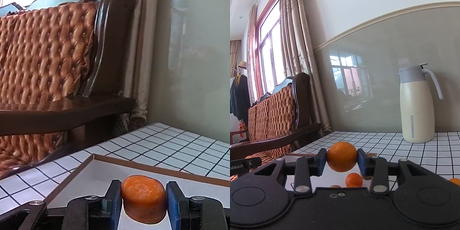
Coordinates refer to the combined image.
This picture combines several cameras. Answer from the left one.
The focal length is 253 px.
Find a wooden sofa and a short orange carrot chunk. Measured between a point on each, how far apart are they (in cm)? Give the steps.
Wooden sofa: pixel (10, 82), depth ≈ 81.7 cm
Short orange carrot chunk: pixel (144, 199), depth ≈ 13.0 cm
Gap in the image plane ≈ 52.8 cm
Depth gap = 81.7 − 13.0 = 68.7 cm
Straight-line distance = √(gap in the image plane² + depth gap²) = √(52.8² + 68.7²) = 86.6 cm
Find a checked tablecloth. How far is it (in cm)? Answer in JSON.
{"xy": [212, 150], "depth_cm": 58.9}
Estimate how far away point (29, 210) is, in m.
0.086
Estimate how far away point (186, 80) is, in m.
0.728
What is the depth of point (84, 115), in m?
0.578
